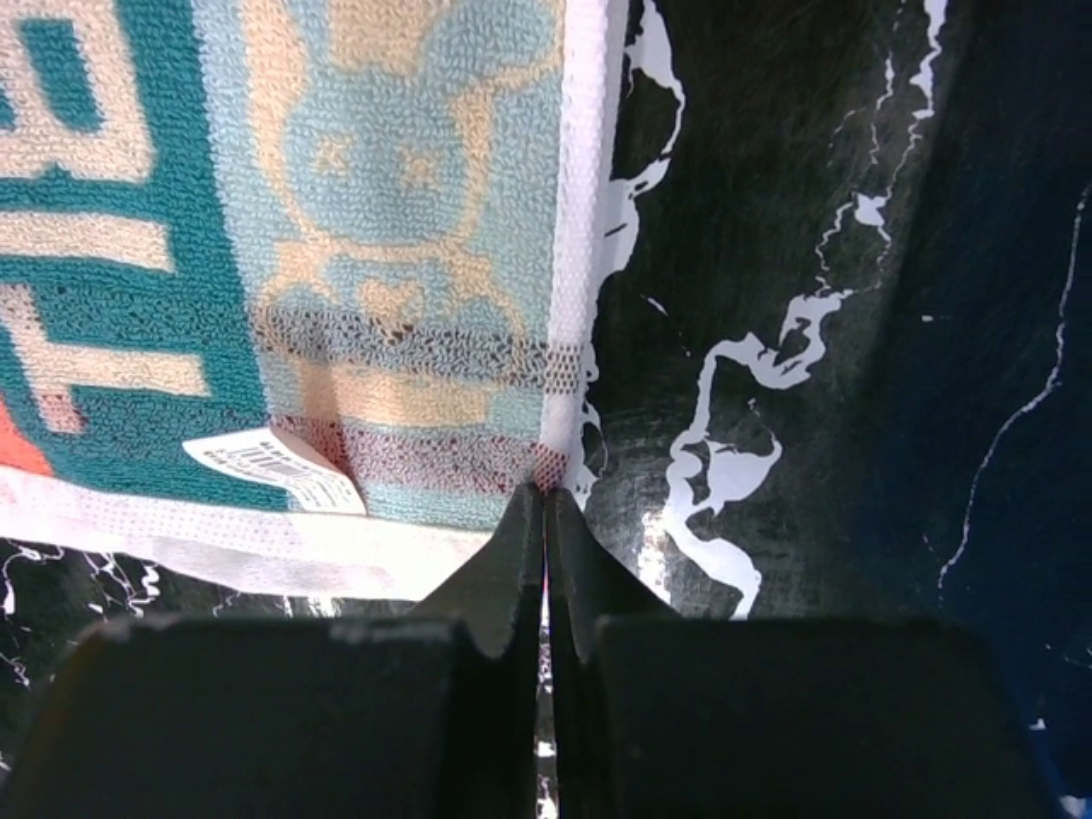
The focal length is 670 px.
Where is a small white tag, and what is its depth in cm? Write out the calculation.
Pixel: (267, 456)
Endpoints: (217, 436), (361, 500)
Size in pixels = sqrt((361 - 217)^2 + (500 - 436)^2) = 158 px
Physical size ≈ 3.4 cm
Distance = focal length * physical size / size in pixels = 670 * 3.4 / 158 = 14.4 cm
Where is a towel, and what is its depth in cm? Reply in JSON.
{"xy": [304, 222], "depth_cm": 11.7}
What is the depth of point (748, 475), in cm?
14.5
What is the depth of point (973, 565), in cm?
14.9
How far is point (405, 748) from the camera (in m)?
0.031
